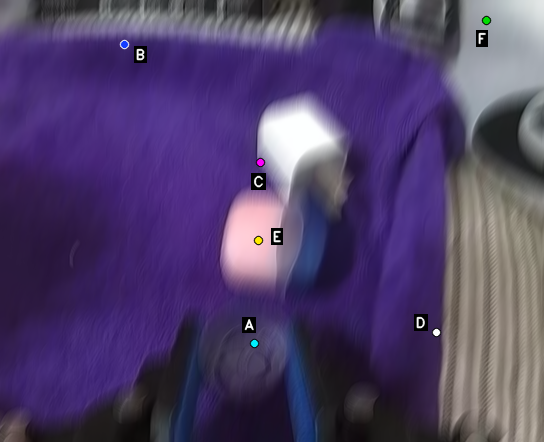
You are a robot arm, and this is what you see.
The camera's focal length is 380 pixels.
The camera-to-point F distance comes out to 120 mm.
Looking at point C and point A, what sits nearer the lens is point A.
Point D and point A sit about 55 mm from each other.
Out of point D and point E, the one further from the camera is point E.
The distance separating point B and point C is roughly 103 mm.
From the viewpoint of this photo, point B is 182 mm away.
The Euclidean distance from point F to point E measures 125 mm.
